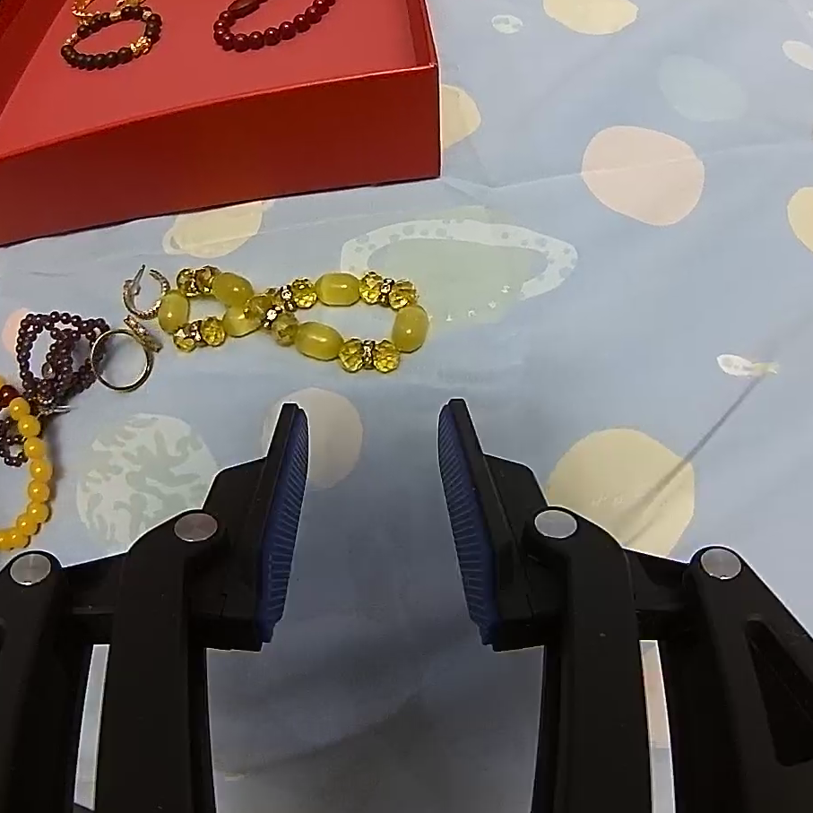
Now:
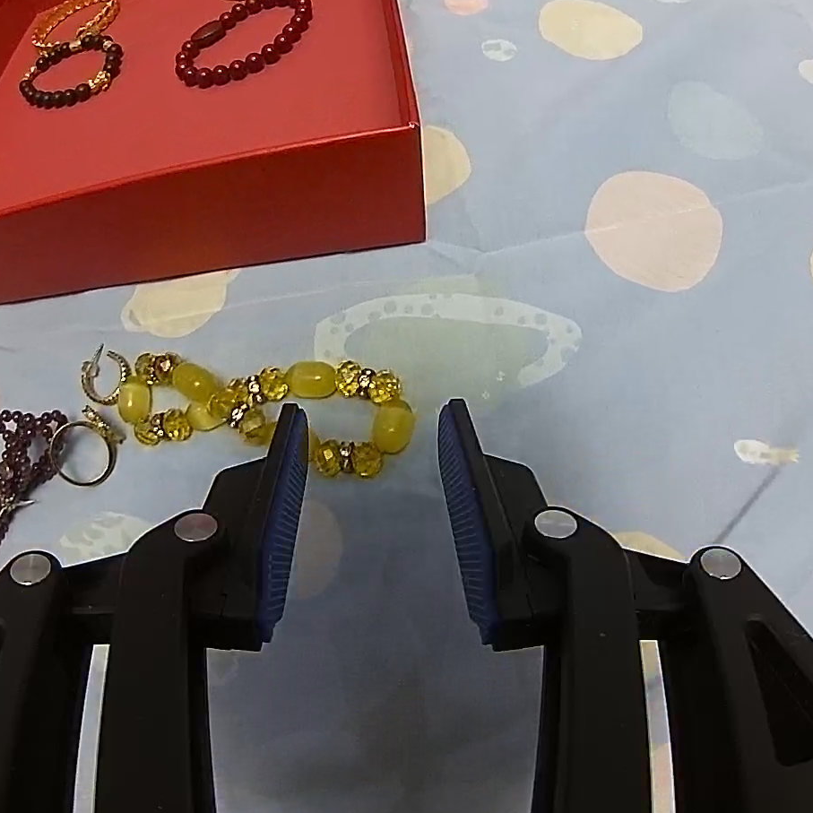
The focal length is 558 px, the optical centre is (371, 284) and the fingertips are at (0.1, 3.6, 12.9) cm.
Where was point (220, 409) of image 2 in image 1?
[255, 311]
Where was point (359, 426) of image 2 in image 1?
[379, 329]
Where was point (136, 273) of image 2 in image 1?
[178, 204]
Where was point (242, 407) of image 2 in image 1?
[276, 309]
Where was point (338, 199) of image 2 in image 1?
[366, 132]
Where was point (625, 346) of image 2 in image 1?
[617, 269]
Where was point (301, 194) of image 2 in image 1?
[334, 126]
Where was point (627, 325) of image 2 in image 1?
[618, 252]
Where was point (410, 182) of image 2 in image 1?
[428, 121]
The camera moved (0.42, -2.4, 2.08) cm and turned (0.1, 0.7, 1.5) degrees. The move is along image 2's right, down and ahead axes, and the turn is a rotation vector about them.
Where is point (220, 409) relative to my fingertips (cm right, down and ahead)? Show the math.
Match in image 1: (255, 311)
Lens distortion: small
With the camera's turn undone = (255, 311) rotated by (-0.1, -0.7, -1.5) degrees = (249, 315)
Parallax in y = 315 - 409 = -94 px
Pixels from centre = 315 - 284 = 31 px
Depth = (focal length * move down - pixels from centre * move ahead) / parallax = (558 * (-2.4) - 31 * 2.08) / (-94) = (-1339.2 - 64.48) / (-94) = -1403.68 / (-94) = 14.9 cm
Right of the camera ≈ -4.2 cm
Down from the camera ≈ 3.5 cm
Offset = (right, down, depth) - fingertips = (-4.2, 3.5, 14.9) - (0.1, 3.6, 12.9) = (-4.3, -0.1, 2.0) cm
If I closed now, would that point be between the fingertips? no
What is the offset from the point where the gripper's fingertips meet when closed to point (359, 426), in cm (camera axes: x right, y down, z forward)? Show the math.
Match in image 1: (379, 329)
Lens distortion: small
With the camera's turn undone = (379, 329) rotated by (-0.1, -0.7, -1.5) degrees = (373, 330)
Parallax in y = 330 - 426 = -96 px
Pixels from centre = 330 - 284 = 46 px
Depth = (focal length * move down - pixels from centre * move ahead) / parallax = (558 * (-2.4) - 46 * 2.08) / (-96) = (-1339.2 - 95.68) / (-96) = -1434.88 / (-96) = 14.9 cm
Right of the camera = (x - centre x) * depth / focal length = (359 - 371) * 14.9 / 558 = -0.3 cm
Down from the camera = (y - centre y) * depth / focal length = (426 - 284) * 14.9 / 558 = 3.8 cm
Offset = (right, down, depth) - fingertips = (-0.3, 3.8, 14.9) - (0.1, 3.6, 12.9) = (-0.4, 0.2, 2.0) cm
If I closed now, would that point be between the fingertips? no
